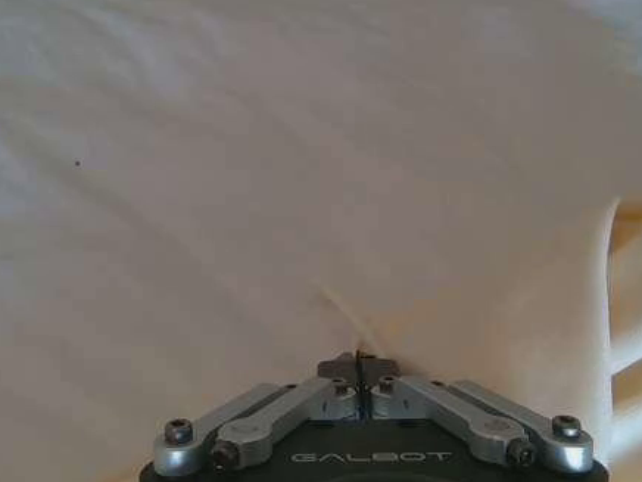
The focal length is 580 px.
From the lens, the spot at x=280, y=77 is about 14.7 inches away.
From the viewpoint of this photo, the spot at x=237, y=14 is 16.2 inches away.
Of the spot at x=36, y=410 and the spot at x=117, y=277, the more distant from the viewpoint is the spot at x=117, y=277.
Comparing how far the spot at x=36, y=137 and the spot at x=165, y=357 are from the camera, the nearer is the spot at x=165, y=357.
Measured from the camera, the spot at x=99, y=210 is 10.7 inches away.
